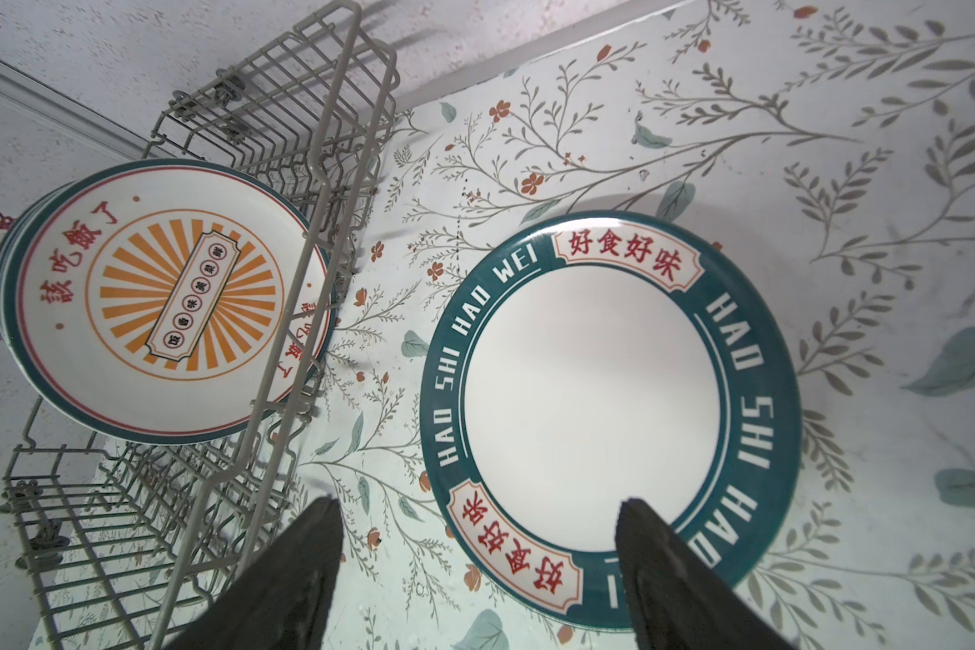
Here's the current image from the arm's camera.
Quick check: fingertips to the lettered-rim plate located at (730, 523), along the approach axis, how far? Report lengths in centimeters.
2.8 cm

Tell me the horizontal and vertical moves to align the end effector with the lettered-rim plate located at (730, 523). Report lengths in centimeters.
right 9.5 cm, then down 4.3 cm

